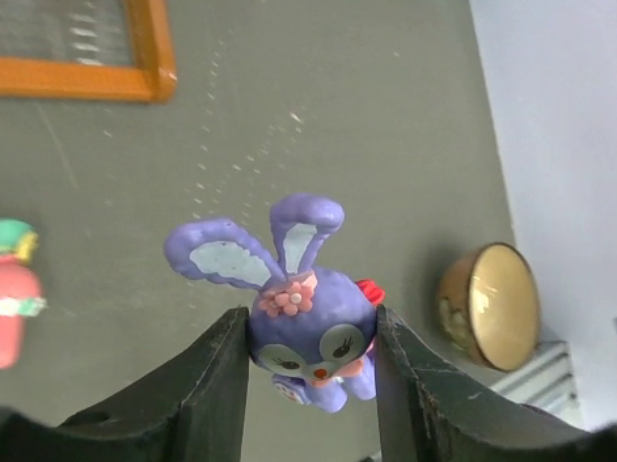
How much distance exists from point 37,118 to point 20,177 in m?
0.04

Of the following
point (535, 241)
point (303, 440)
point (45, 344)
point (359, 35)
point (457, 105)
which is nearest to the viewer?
point (45, 344)

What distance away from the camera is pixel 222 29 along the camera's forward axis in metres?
0.42

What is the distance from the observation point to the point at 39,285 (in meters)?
0.31

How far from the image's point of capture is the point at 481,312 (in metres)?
0.52

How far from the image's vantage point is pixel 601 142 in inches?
24.37

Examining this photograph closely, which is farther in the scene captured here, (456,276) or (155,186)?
(456,276)

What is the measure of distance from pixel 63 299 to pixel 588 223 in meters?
0.60

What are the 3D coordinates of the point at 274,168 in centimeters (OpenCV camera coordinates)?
(-2.9, -5.3, 43.5)

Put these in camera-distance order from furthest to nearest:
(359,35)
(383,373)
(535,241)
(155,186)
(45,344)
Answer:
(535,241), (359,35), (155,186), (45,344), (383,373)

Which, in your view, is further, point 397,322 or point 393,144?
point 393,144

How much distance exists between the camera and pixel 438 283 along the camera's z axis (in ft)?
1.80

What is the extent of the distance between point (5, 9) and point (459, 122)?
0.47m

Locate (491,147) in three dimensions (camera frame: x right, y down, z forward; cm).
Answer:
(23.3, -10.6, 65.5)

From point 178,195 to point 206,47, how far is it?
0.408ft

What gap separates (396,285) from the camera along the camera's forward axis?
0.51 meters

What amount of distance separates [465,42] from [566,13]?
123 millimetres

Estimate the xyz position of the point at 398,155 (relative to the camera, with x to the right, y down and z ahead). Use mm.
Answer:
(94, -79, 538)

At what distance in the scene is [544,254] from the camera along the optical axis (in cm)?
68.5

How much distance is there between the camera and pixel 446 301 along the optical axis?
50.5 centimetres

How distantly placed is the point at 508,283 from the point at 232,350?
0.48m

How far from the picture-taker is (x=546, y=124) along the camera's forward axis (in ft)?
2.18

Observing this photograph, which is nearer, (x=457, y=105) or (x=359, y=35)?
(x=359, y=35)
